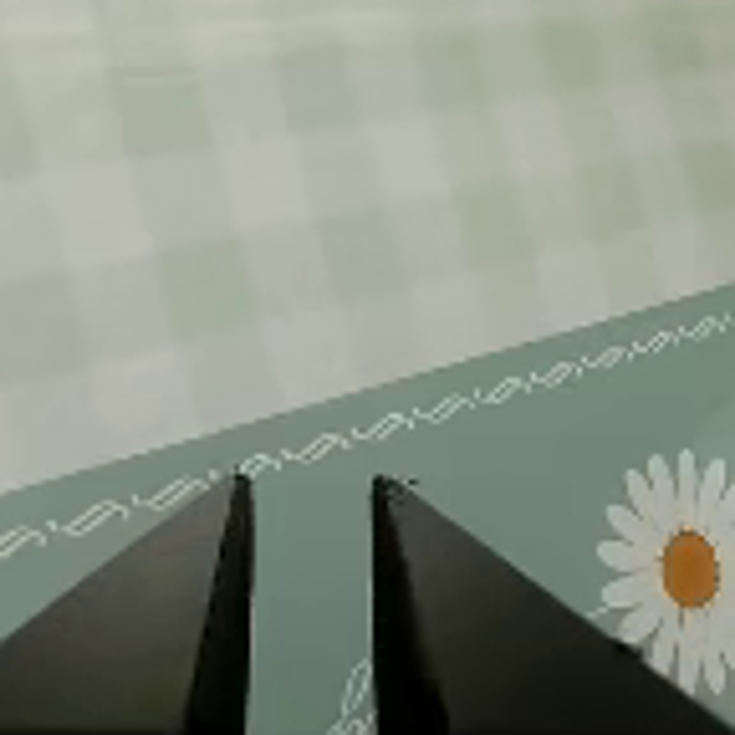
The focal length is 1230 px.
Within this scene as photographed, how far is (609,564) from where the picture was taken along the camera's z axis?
58.6cm

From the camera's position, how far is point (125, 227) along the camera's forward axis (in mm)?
487

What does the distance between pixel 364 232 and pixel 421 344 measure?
0.06 metres

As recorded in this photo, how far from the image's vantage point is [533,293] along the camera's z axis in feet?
1.93

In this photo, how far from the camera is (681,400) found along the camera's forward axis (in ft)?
2.06

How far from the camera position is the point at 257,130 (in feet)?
1.72

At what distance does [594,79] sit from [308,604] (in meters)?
0.31

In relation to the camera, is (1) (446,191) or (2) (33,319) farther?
(1) (446,191)

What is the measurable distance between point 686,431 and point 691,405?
0.01 meters

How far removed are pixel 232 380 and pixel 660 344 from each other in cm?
24.0

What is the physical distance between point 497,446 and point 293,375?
108mm

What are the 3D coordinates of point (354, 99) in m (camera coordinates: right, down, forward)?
(-0.006, -0.122, 0.553)

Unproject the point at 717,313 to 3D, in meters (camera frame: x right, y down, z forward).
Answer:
(0.183, -0.028, 0.650)

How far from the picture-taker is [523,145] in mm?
600

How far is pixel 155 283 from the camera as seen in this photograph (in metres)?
0.49

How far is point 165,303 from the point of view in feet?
1.61

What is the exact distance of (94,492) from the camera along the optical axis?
46.4cm

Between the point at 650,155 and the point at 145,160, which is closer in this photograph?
the point at 145,160

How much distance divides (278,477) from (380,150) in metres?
0.16

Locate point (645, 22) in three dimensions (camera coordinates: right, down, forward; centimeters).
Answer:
(14.9, -18.5, 65.7)
